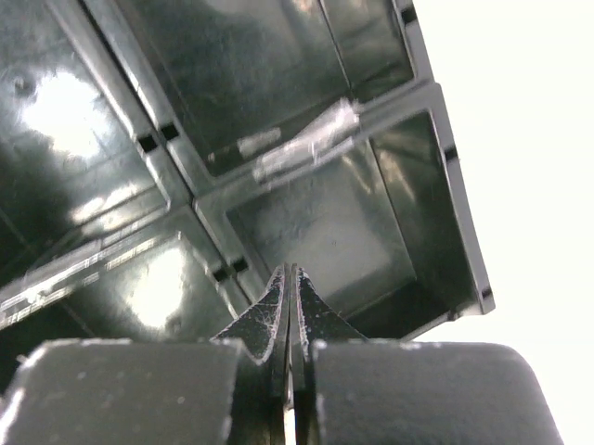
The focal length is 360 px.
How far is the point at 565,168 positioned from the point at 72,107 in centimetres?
36.1

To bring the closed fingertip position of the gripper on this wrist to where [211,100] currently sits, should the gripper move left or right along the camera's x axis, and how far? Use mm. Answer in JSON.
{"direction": "left", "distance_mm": 49}

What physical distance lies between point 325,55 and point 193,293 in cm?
17.9

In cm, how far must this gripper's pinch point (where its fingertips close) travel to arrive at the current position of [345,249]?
12.6

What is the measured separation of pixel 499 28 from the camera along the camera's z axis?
24.8cm

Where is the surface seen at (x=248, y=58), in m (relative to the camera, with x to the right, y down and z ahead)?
(-0.028, -0.098, 0.216)

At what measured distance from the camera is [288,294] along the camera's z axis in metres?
0.11

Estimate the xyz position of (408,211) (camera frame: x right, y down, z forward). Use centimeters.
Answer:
(8.5, -0.9, 27.1)

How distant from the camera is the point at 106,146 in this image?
8.31 inches

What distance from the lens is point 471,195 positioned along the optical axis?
0.924 ft

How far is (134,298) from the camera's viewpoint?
0.24m

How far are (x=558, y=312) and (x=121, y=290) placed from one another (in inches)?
15.08

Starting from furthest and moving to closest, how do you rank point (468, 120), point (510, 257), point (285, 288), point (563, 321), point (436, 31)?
point (563, 321), point (510, 257), point (468, 120), point (436, 31), point (285, 288)

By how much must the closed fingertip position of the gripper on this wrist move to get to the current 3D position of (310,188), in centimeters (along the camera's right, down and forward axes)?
(1.2, -4.4, 9.9)

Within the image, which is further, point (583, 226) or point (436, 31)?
point (583, 226)

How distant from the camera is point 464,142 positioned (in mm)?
267

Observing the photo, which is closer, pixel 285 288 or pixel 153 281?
pixel 285 288

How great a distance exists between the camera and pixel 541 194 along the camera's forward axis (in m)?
0.30

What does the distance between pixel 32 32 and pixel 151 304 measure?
0.17m

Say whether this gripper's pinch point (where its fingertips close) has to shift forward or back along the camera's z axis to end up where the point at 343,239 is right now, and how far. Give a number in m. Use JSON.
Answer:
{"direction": "forward", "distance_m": 0.117}

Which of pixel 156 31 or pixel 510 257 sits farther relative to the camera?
pixel 510 257

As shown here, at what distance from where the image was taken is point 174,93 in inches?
8.33

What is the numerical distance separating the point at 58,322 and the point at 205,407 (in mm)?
254

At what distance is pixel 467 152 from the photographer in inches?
10.61

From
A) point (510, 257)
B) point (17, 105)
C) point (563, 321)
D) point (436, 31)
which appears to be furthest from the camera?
point (563, 321)

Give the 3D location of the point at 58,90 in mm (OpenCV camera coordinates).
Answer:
(-131, -73, 198)

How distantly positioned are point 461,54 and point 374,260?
6.18 inches
